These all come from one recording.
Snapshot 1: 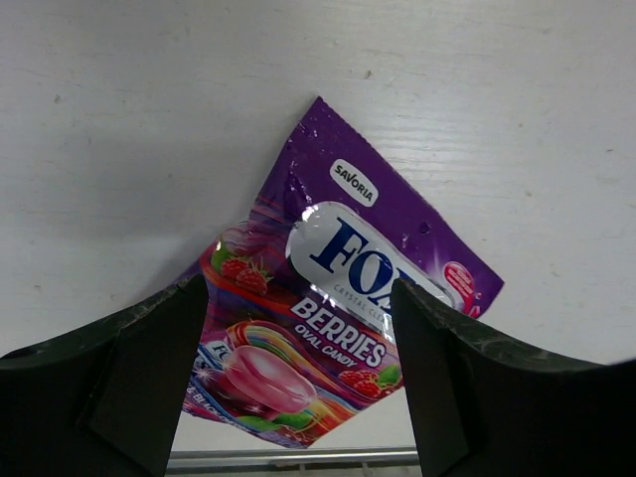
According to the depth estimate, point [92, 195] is 16.0cm from the camera.
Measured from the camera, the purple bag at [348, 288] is 16.1cm away.
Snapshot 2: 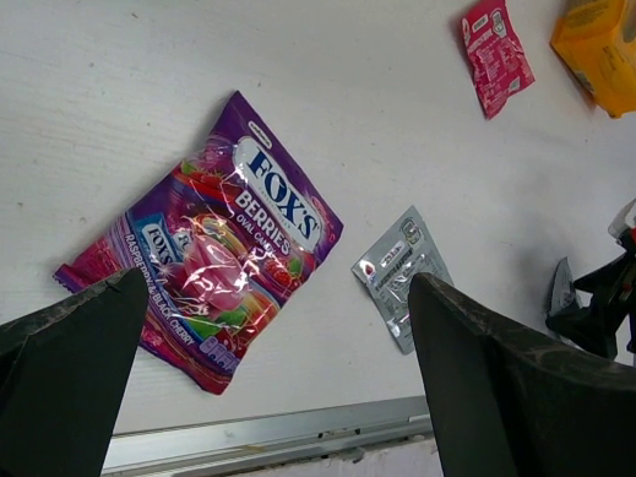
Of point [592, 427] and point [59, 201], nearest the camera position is point [592, 427].
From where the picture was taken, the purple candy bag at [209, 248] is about 29.6cm away.
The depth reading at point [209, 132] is 30.6cm.
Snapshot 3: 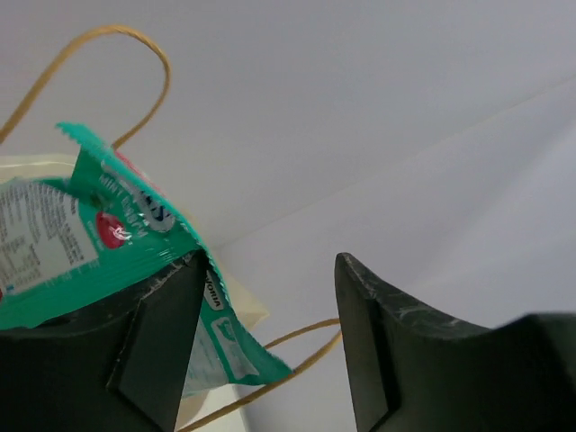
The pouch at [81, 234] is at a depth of 15.4cm.
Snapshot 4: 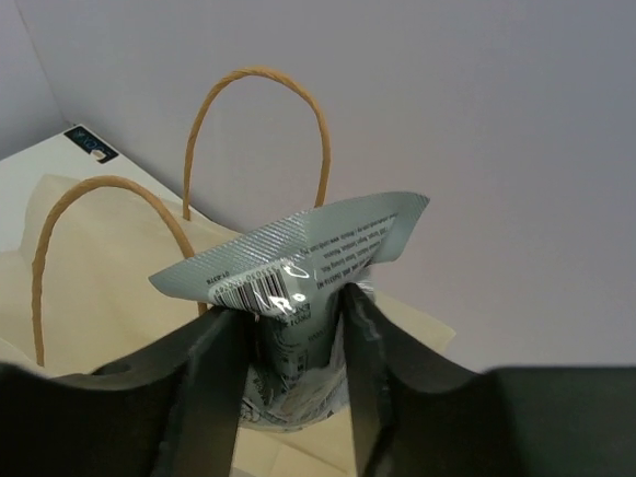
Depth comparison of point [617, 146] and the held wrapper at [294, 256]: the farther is point [617, 146].
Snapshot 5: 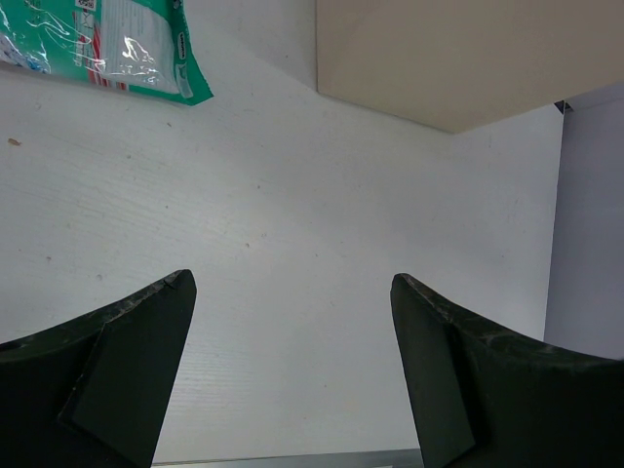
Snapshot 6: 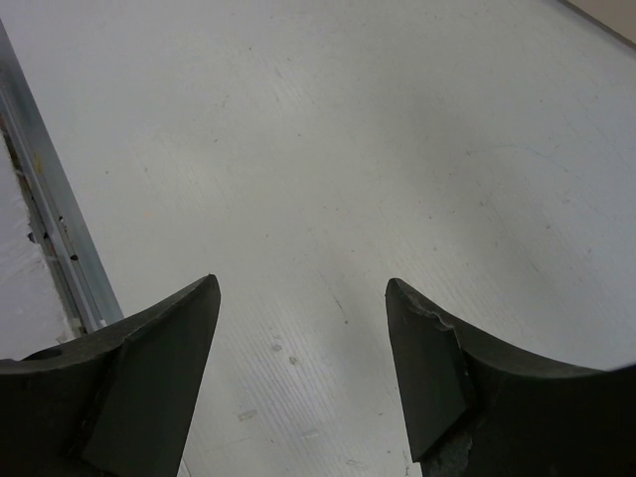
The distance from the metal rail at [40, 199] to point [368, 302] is 30.7cm.
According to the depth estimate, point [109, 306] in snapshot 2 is 12.0cm from the camera.
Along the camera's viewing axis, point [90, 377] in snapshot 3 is 6.2cm out.
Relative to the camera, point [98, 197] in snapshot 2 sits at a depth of 28.3cm.
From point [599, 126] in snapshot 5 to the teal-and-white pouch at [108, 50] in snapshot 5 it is 93.3cm.
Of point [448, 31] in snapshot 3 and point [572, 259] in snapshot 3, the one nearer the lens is point [448, 31] in snapshot 3.
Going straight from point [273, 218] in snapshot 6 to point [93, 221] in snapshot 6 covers 15.8cm.
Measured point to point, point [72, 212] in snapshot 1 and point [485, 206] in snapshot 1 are 18.2cm apart.
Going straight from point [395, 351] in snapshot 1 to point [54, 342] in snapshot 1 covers 14.0cm.
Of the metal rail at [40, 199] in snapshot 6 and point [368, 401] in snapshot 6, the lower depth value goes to point [368, 401] in snapshot 6.
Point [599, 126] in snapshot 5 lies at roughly 79.8cm from the camera.
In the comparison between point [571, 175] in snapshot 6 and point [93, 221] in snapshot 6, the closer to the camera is point [571, 175] in snapshot 6.
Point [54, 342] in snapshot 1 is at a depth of 8.3cm.
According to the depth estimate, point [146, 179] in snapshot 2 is 30.0cm from the camera.
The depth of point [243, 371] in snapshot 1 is 18.0cm.
